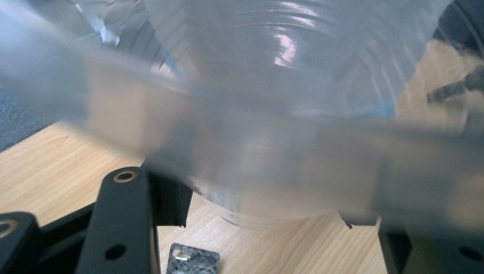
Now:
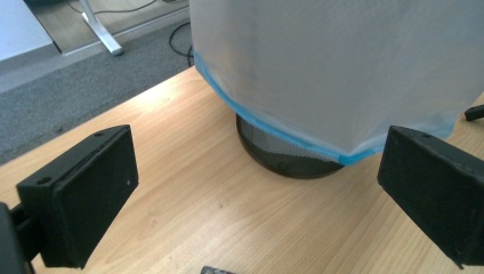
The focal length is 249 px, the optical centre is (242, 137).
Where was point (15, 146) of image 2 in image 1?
[16, 139]
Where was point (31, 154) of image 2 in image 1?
[18, 146]
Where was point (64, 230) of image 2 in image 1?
on the gripper
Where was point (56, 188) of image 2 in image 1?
on the gripper
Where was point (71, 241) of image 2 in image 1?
on the gripper
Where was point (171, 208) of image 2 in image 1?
hidden
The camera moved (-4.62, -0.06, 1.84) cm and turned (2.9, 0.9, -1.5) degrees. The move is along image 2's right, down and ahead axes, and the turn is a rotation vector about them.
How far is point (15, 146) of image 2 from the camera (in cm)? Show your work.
Same point in image 1: (16, 139)
Lens distortion: small
Corrected for the turn = (16, 139) rotated by (-2.9, -0.9, 1.5) degrees = (8, 146)
Shift in x = 8 - 15 = -7 px, too small to triangulate
Depth: about 106.7 cm
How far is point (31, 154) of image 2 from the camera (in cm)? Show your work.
Same point in image 1: (18, 146)
Lens distortion: small
Corrected for the turn = (18, 146) rotated by (-2.9, -0.9, 1.5) degrees = (10, 153)
Shift in x = 10 - 31 = -21 px
Pixels from centre = 10 - 242 = -232 px
Depth = (focal length * move right - pixels from centre * move ahead) / shift = (249 * (-4.62) - (-232) * 1.84) / (-21) = (-1150.38 - (-426.88)) / (-21) = -723.5 / (-21) = 34.5 cm
